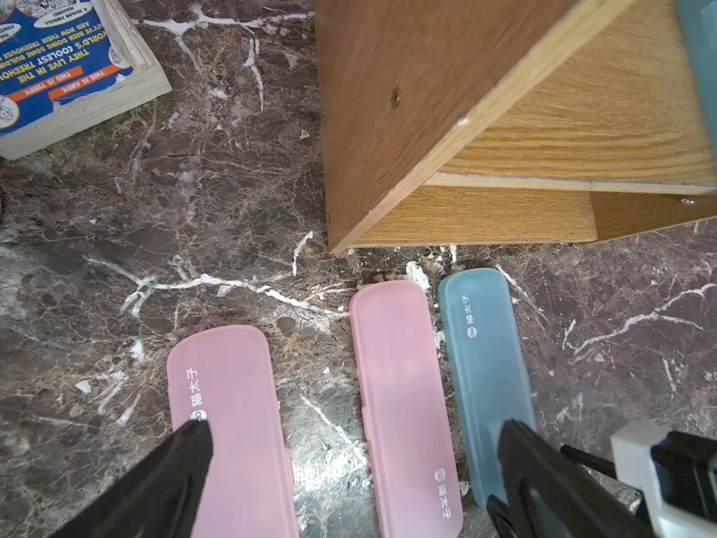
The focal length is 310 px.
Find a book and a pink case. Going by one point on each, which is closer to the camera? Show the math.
Book: at (42, 61), depth: about 22.4 cm
Pink case: at (392, 335), depth: about 28.0 cm
Compare the depths: 22.4 < 28.0
Closer: book
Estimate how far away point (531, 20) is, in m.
0.07
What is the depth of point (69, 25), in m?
0.23
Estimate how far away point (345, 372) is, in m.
0.28
